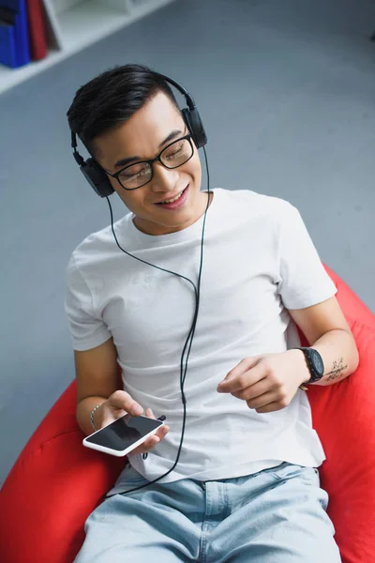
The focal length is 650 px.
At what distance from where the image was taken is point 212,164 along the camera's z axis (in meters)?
2.47

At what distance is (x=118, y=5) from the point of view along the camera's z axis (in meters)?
3.47

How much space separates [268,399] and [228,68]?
2.26 metres

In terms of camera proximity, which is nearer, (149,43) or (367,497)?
(367,497)

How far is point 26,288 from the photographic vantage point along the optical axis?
7.14ft

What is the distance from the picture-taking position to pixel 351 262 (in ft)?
6.71

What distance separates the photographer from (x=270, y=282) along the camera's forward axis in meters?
1.24

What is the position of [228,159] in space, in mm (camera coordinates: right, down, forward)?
(158, -474, 2504)

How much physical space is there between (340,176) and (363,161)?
12 centimetres

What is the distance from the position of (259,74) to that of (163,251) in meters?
1.93

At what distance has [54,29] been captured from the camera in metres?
3.19

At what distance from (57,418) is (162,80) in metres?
0.75

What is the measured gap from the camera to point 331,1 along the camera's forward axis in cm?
336

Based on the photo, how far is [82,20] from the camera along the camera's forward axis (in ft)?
11.3

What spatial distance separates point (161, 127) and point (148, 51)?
221 cm

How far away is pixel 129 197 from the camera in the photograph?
3.83ft

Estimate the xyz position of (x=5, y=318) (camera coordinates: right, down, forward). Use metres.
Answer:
(-0.59, 0.12, 2.09)

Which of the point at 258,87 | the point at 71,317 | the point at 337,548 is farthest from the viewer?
the point at 258,87

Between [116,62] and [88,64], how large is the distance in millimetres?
150

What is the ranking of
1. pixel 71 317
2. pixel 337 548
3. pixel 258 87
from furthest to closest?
pixel 258 87
pixel 71 317
pixel 337 548

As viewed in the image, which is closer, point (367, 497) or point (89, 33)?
point (367, 497)

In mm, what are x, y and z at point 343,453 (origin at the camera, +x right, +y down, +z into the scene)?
(299, 330, 1238)
